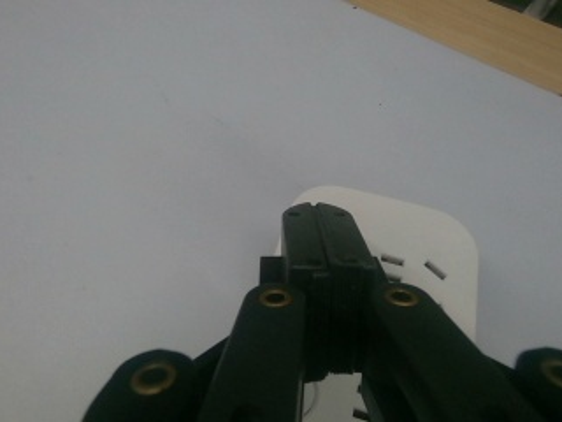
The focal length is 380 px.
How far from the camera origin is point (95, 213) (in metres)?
0.172

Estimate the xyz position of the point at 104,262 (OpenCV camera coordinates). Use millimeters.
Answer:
(-75, 22, 160)

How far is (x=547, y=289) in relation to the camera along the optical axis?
6.21 inches

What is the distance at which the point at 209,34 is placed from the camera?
239mm

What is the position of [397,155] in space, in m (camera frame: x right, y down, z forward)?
(0.058, -0.028, 0.193)

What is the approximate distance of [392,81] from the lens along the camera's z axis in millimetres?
218

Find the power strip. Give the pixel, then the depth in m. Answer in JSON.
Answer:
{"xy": [436, 241], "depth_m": 0.132}

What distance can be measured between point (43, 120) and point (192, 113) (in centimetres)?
8.0

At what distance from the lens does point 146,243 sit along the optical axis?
165 mm

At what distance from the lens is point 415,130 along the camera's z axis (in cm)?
20.0

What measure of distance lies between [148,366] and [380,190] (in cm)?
14.7

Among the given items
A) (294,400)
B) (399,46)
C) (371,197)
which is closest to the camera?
(294,400)

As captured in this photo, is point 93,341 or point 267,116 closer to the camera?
point 93,341

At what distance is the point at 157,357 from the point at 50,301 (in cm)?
12.1

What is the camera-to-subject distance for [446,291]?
4.84 inches

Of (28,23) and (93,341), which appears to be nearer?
(93,341)

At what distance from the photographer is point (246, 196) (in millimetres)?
178

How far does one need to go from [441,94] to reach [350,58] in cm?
5.6
